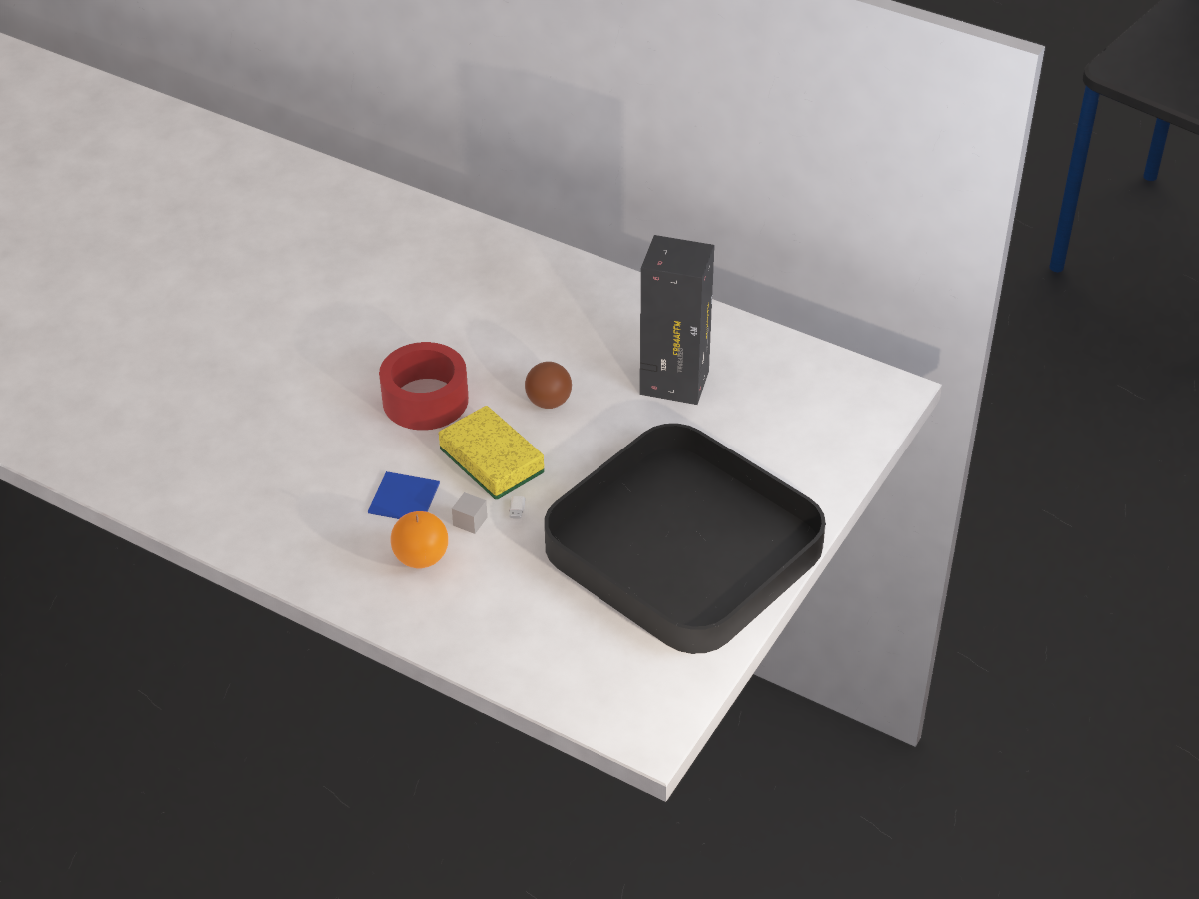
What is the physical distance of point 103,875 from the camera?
2927 millimetres

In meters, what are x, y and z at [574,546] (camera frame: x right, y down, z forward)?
(-0.029, 0.109, 2.199)

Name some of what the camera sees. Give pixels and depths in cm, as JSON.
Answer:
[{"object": "plug", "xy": [516, 507], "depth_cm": 223.5}, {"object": "sponge", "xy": [491, 452], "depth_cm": 226.8}]

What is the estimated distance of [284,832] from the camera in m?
2.978

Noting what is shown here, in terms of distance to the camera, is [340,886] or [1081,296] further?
[1081,296]

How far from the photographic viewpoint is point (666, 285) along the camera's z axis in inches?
88.34

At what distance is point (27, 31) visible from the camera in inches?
122.94

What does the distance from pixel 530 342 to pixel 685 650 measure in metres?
0.528

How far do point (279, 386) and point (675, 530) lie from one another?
0.536 metres

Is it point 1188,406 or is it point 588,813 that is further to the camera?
point 1188,406

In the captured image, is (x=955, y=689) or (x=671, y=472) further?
(x=955, y=689)

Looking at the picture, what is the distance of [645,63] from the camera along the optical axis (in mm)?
2483

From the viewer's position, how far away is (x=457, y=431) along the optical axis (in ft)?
7.525

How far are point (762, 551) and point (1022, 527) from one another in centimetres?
133.5

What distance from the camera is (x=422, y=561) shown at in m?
2.151

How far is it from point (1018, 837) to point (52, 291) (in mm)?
1611

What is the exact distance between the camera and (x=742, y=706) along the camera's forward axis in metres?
3.139

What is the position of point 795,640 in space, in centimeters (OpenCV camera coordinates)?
(30.7, 29.9, 307.1)
